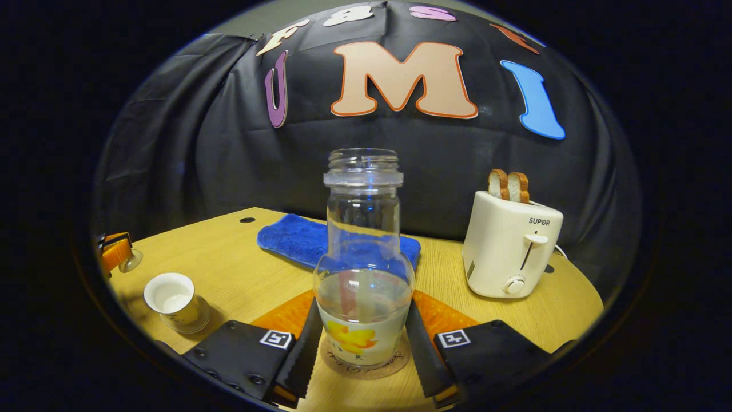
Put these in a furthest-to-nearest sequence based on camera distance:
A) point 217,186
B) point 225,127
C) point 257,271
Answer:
point 217,186 → point 225,127 → point 257,271

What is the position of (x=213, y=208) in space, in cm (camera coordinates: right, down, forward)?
(-95.6, -2.3, 86.2)

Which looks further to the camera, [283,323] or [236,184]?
[236,184]

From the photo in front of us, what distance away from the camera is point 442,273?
30.6 centimetres

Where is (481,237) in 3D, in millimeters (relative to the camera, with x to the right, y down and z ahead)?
(187, 47, 251)

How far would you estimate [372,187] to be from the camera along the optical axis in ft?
0.29

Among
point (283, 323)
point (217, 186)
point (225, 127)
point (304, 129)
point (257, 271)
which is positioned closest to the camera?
point (283, 323)

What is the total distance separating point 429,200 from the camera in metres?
0.44

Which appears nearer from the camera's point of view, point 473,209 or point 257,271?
point 257,271

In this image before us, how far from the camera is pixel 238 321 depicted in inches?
5.81

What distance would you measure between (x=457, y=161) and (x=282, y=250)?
1.421 feet

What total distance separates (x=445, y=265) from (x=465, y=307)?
13.6cm

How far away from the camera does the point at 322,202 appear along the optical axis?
583 millimetres

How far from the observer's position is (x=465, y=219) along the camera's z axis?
0.42 metres

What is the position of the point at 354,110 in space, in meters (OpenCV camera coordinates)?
(-0.029, -0.309, 0.428)

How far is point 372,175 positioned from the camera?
8.7 centimetres

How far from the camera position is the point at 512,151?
31.1 cm

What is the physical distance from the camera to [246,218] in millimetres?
590

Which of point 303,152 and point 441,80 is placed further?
point 303,152

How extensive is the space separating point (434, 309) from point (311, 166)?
1.803ft

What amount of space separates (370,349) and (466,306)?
191 mm

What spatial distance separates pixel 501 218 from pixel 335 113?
1.618 ft
